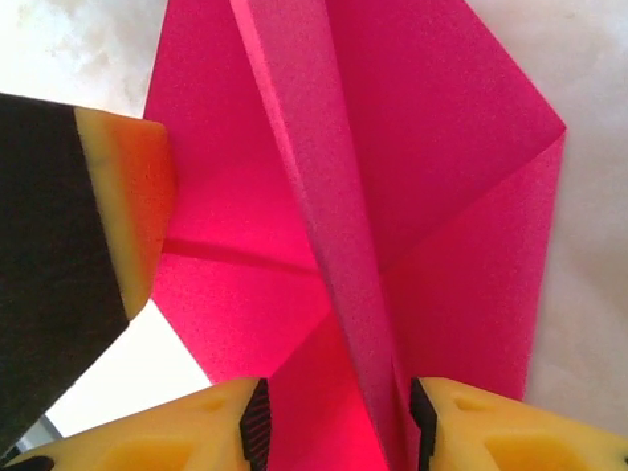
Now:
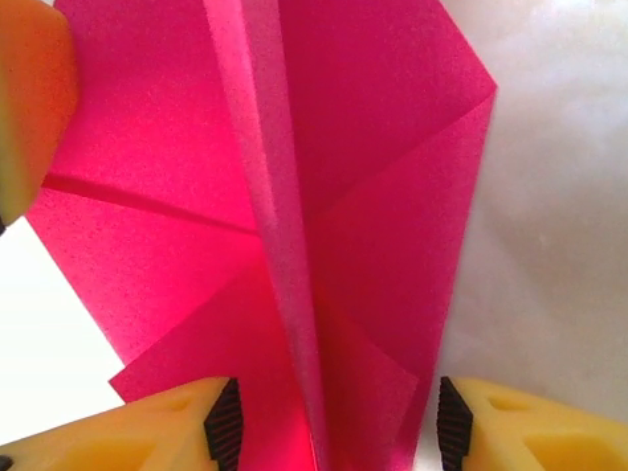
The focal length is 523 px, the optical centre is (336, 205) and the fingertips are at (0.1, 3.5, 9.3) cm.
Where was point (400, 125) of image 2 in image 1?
[476, 169]
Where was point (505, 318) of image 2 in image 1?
[594, 350]
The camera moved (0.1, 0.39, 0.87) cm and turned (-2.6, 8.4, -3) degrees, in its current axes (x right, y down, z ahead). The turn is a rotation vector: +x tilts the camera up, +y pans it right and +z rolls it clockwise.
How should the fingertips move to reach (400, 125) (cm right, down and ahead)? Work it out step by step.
Match in image 1: (476, 169)
Lens distortion: small
Corrected for the turn = (476, 169) rotated by (2.6, -8.4, 3) degrees = (399, 152)
Disparity in y = 152 − 125 = 27 px
Pixels from centre = 152 − 205 = -53 px
Depth = (focal length × move down − pixels from centre × move ahead) / disparity = (523 × 0.39 − (-53) × 0.87) / 27 = (203.97 − (-46.11)) / 27 = 250.08 / 27 = 9.3 cm
Right of the camera = (x − centre x) × depth / focal length = (400 − 336) × 9.3 / 523 = 1.1 cm
Down from the camera = (y − centre y) × depth / focal length = (125 − 205) × 9.3 / 523 = -1.4 cm
From the fingertips = (right, down, depth) − fingertips = (1.1, -1.4, 9.3) − (0.1, 3.5, 9.3) = (1.0, -4.9, 0.0) cm
Would closing now pinch that exact spot? no
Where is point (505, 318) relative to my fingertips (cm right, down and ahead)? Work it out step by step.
Match in image 1: (594, 350)
Lens distortion: small
Corrected for the turn = (594, 350) rotated by (2.6, -8.4, 3) degrees = (496, 328)
Disparity in y = 328 − 318 = 10 px
Pixels from centre = 328 − 205 = 123 px
Depth = (focal length × move down − pixels from centre × move ahead) / disparity = (523 × 0.39 − 123 × 0.87) / 10 = (203.97 − 107.01) / 10 = 96.96 / 10 = 9.7 cm
Right of the camera = (x − centre x) × depth / focal length = (505 − 336) × 9.7 / 523 = 3.1 cm
Down from the camera = (y − centre y) × depth / focal length = (318 − 205) × 9.7 / 523 = 2.1 cm
From the fingertips = (right, down, depth) − fingertips = (3.1, 2.1, 9.7) − (0.1, 3.5, 9.3) = (3.0, -1.4, 0.4) cm
Would closing now pinch that exact spot? maybe
